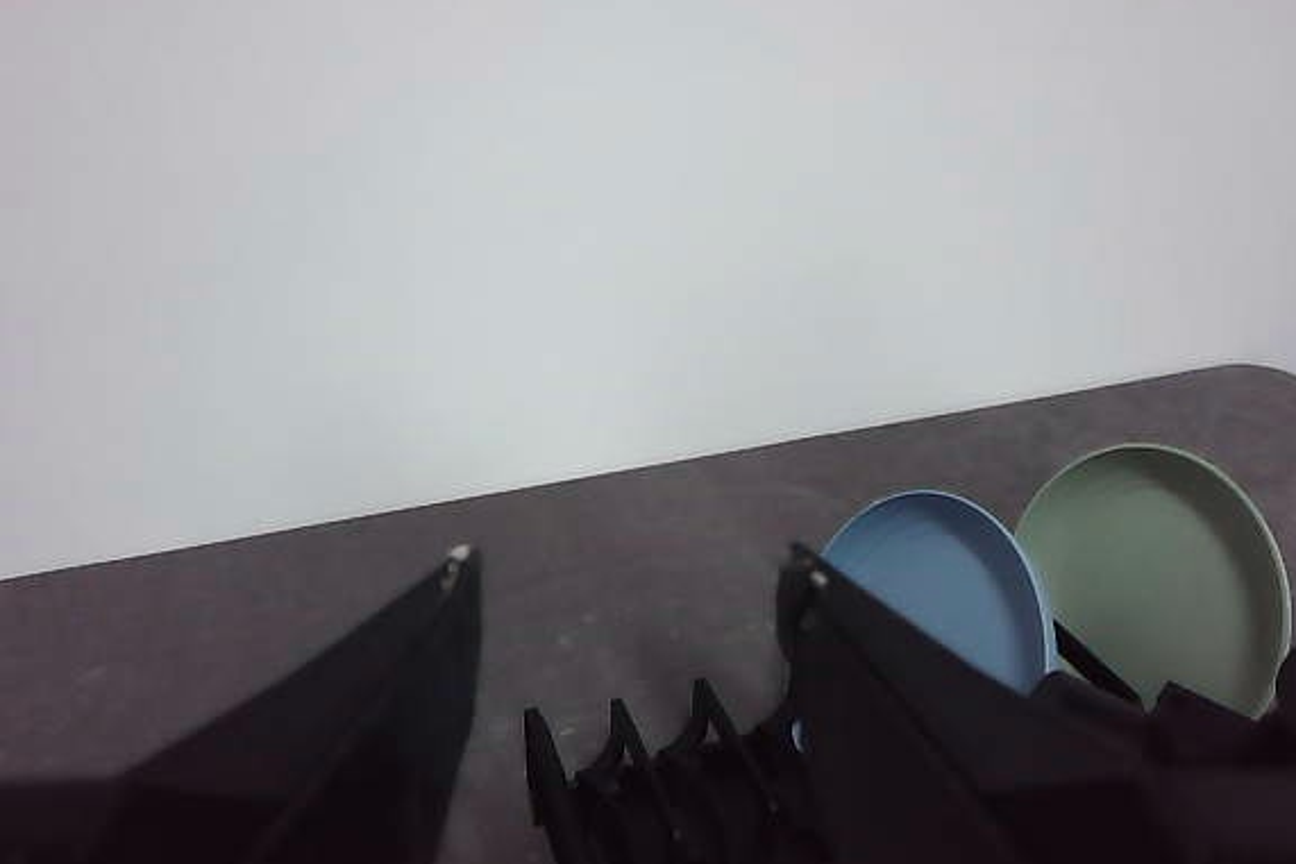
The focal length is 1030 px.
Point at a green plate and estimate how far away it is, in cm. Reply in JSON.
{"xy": [1151, 552], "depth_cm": 65.2}
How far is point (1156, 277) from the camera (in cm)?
107.0
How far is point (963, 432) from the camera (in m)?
1.03
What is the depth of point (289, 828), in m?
0.08
